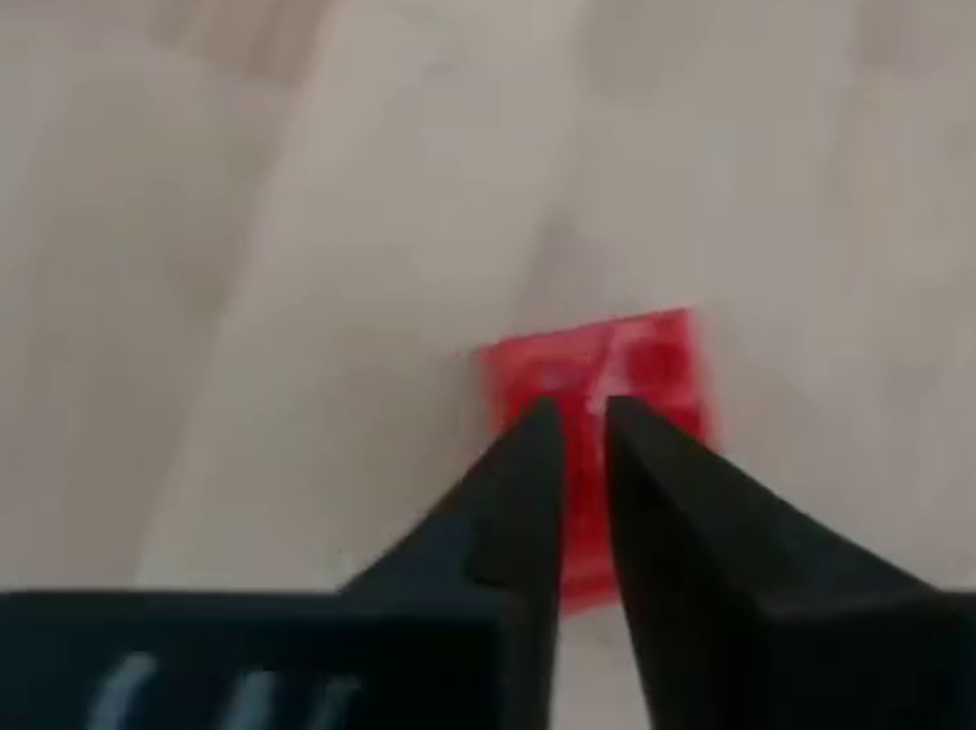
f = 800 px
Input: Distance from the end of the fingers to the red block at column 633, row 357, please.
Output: 0.6 in
